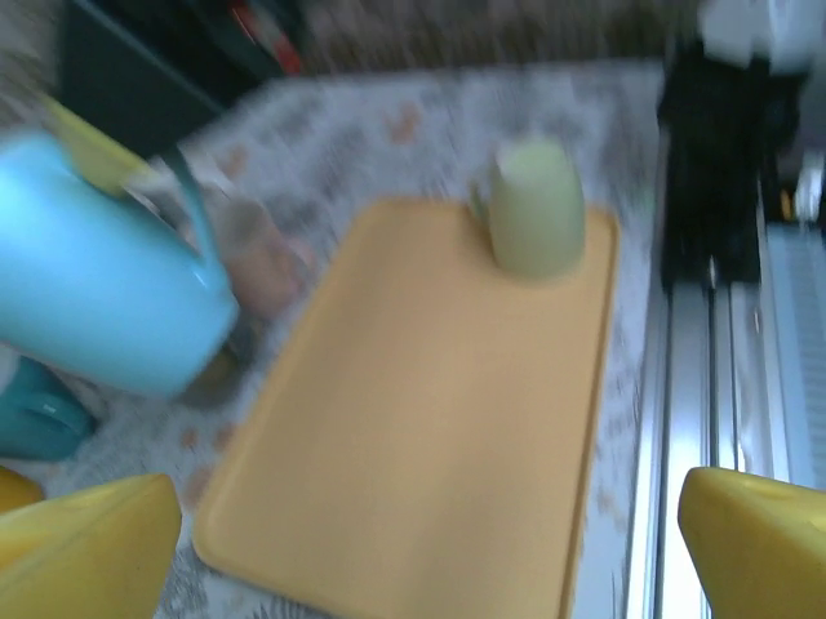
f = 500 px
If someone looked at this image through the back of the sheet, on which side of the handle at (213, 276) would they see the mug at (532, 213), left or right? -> Left
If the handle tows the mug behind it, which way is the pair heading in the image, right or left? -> Left
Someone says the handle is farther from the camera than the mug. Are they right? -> No
